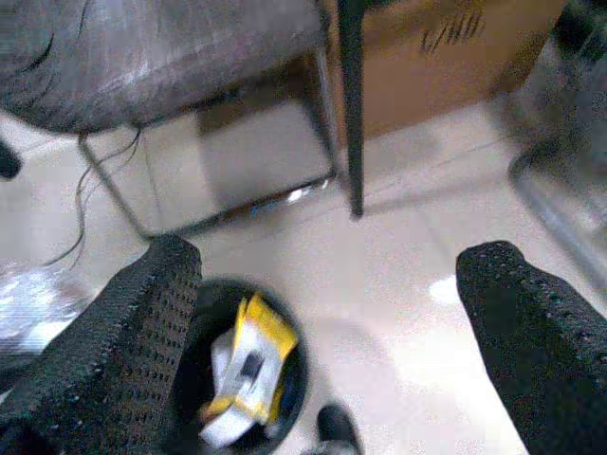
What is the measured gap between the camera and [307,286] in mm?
811

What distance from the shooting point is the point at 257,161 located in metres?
0.958

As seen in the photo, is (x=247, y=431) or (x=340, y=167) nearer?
(x=247, y=431)

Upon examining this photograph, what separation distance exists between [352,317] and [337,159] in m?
0.342

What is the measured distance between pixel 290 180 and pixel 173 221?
297 mm

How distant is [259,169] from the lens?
949 mm

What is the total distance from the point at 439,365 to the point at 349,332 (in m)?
0.177

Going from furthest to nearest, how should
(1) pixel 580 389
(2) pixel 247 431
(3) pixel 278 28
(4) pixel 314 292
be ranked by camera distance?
(4) pixel 314 292 > (2) pixel 247 431 > (3) pixel 278 28 > (1) pixel 580 389

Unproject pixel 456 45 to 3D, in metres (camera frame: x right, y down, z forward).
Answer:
(0.302, -0.351, 0.747)

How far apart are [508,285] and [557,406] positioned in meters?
0.023

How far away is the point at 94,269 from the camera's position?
35.03 inches

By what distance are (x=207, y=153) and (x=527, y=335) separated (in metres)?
0.981

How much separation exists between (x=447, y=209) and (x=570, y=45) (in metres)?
0.552

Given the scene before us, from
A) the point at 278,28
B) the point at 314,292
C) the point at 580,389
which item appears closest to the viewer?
the point at 580,389

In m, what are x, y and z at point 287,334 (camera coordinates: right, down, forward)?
(-0.023, 0.166, 0.574)

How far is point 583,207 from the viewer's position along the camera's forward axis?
80.9 cm

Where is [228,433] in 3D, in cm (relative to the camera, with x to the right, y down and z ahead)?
(-12.6, 35.4, 64.2)

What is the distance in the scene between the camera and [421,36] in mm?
700

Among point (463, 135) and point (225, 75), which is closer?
point (225, 75)

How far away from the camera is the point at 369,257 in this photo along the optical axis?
82.2 cm

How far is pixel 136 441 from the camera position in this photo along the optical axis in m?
0.069

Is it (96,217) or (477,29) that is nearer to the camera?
(477,29)

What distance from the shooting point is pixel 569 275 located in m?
0.752
